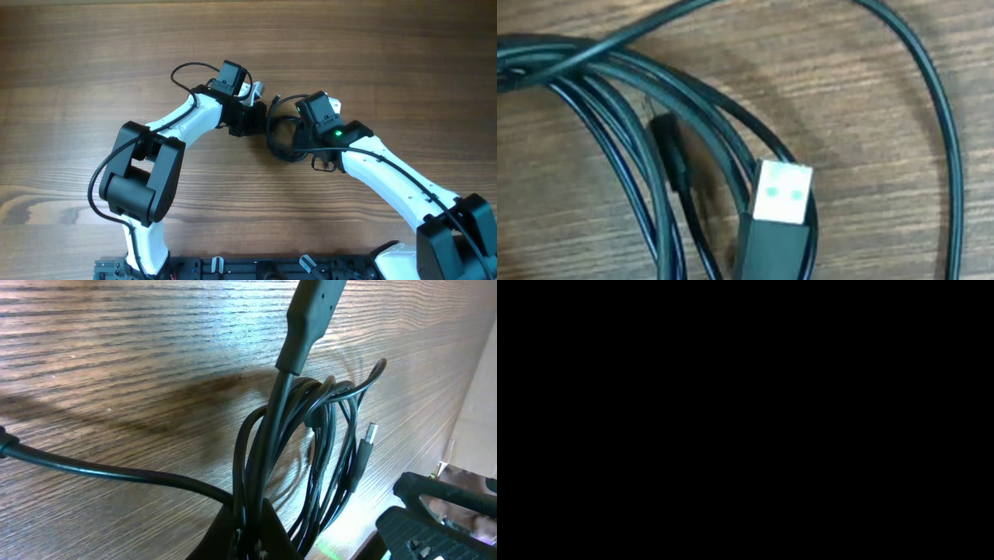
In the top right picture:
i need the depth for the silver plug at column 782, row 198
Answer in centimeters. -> 11.8 cm
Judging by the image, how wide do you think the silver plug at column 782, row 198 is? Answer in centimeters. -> 1.1 cm
